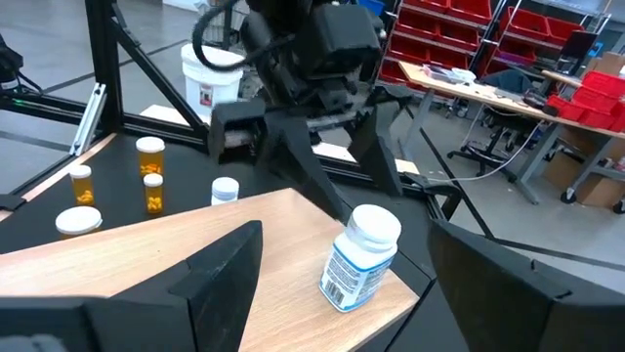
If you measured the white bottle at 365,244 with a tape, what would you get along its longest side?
92 millimeters
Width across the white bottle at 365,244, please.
46 millimeters
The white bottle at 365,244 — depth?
234 millimeters
